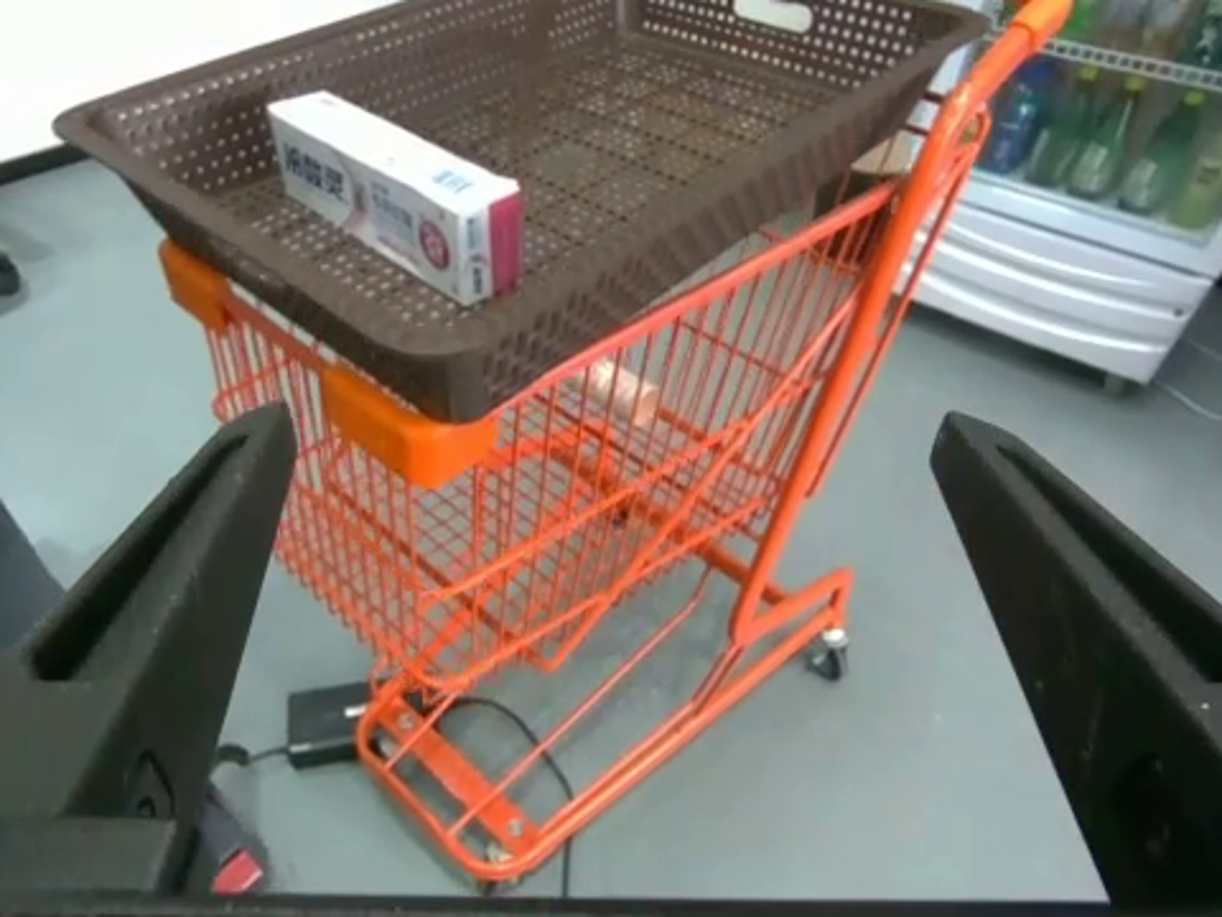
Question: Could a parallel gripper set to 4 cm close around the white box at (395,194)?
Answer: No

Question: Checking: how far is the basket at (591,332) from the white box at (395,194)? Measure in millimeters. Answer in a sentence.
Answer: In the real scene, the basket at (591,332) and the white box at (395,194) are separated by 131 mm, point to point.

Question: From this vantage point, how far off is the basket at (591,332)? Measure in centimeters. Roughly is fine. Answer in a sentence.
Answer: The distance from the camera to the basket at (591,332) is 40 cm.

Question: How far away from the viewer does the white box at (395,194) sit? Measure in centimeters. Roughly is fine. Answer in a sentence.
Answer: Looking through the camera, the white box at (395,194) is about 43 cm away.

